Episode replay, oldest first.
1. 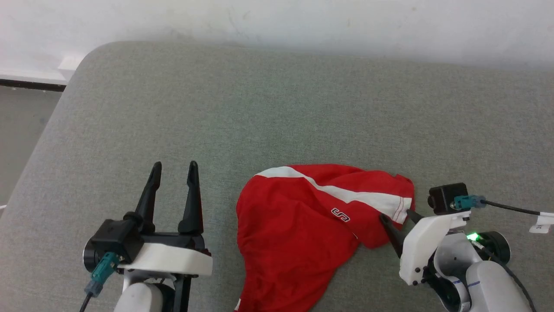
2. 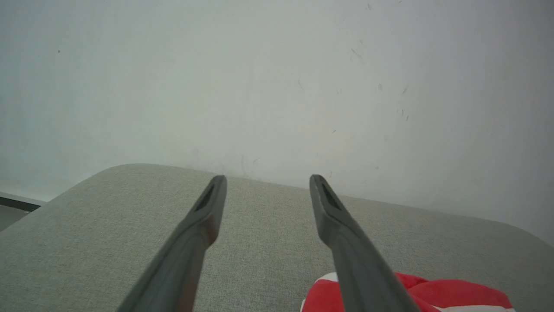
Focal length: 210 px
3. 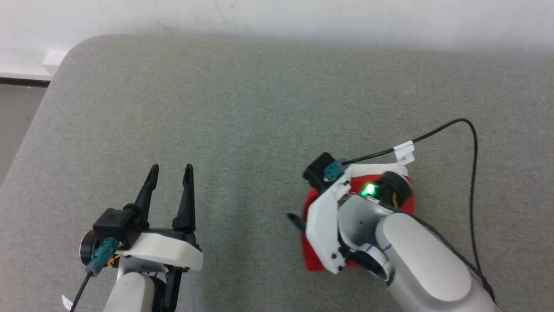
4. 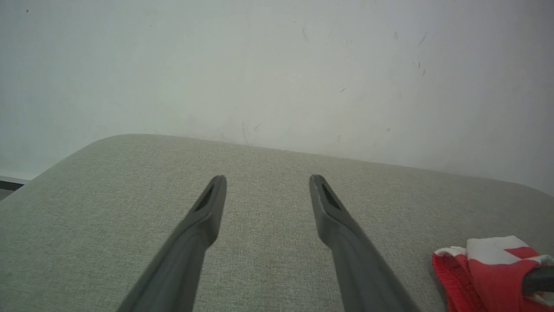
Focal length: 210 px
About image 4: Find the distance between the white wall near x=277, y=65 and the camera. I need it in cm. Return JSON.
{"answer_cm": 50.7}
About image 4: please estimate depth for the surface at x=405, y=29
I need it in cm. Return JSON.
{"answer_cm": 46.0}
